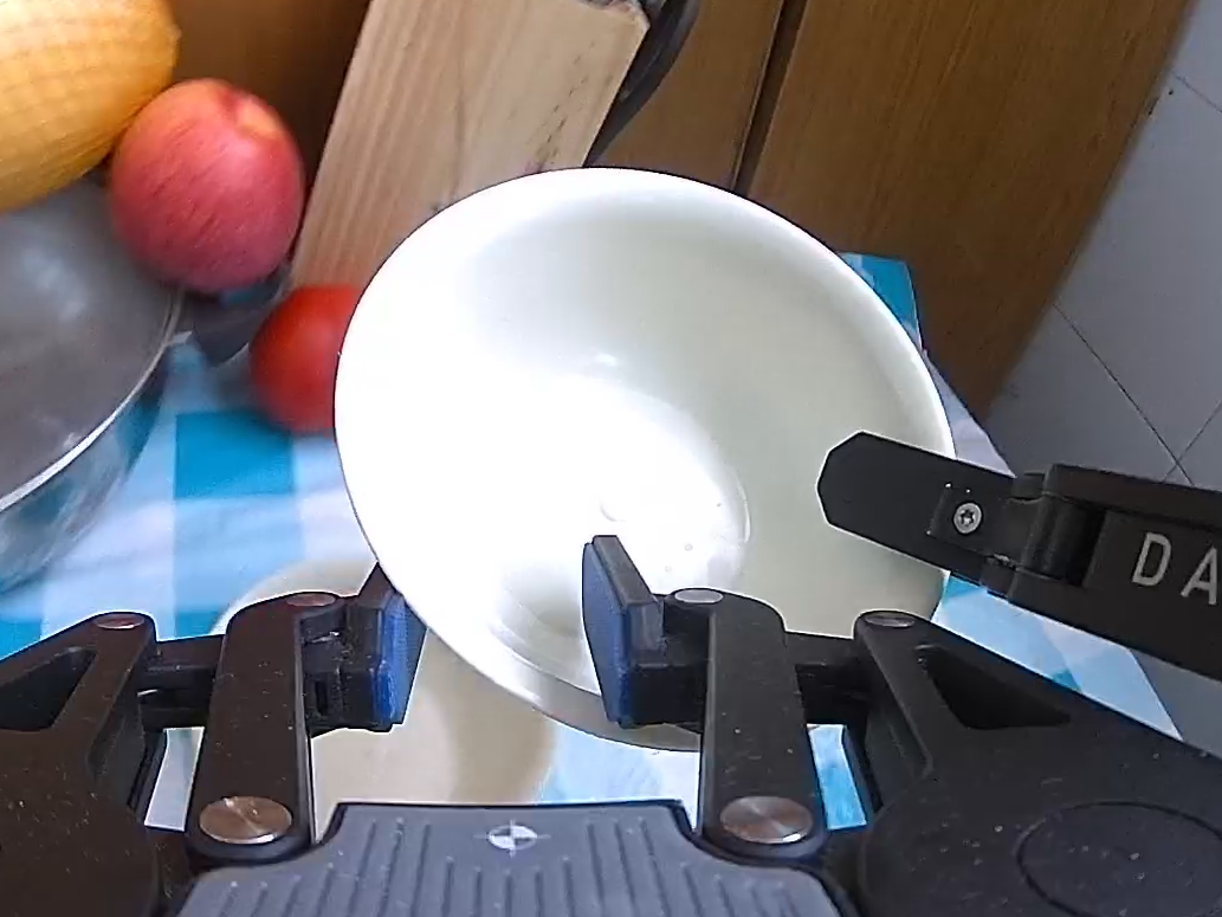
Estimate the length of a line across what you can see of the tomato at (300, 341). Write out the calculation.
Actual size ≈ 6.3 cm
Edge pixels: (283, 428), (312, 286)
Size in the image = √((312 − 283)² + (428 − 286)²) = 145 px
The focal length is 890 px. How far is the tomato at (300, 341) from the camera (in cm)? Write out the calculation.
Distance from the camera = focal length × actual size ÷ size in the image = 890 × 6.3 ÷ 145 = 38.7 cm
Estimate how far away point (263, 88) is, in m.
0.41
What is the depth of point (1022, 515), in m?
0.14
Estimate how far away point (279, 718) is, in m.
0.07
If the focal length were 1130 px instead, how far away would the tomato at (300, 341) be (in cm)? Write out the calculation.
Distance from the camera = focal length × actual size ÷ size in the image = 1130 × 6.3 ÷ 145 = 49.1 cm
